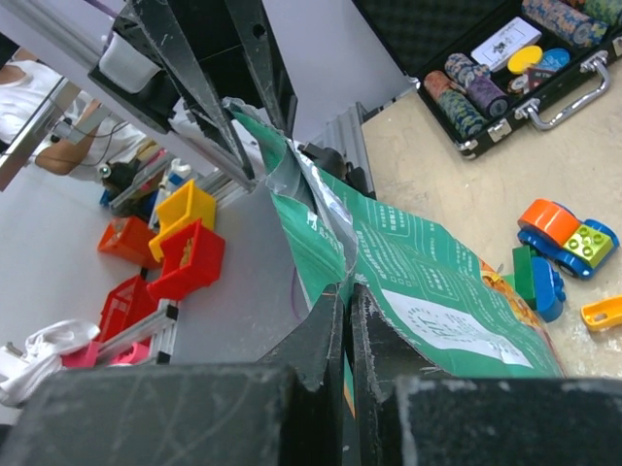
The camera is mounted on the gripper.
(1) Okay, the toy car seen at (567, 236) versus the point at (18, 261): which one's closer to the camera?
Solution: the toy car seen at (567, 236)
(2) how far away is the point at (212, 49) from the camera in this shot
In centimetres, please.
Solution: 29.0 cm
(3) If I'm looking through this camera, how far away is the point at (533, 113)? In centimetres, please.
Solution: 53.3 cm
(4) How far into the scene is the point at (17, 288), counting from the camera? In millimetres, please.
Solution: 2446 mm
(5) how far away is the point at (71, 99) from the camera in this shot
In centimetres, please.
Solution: 126.3 cm
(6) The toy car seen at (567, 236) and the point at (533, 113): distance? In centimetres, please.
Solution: 20.6 cm
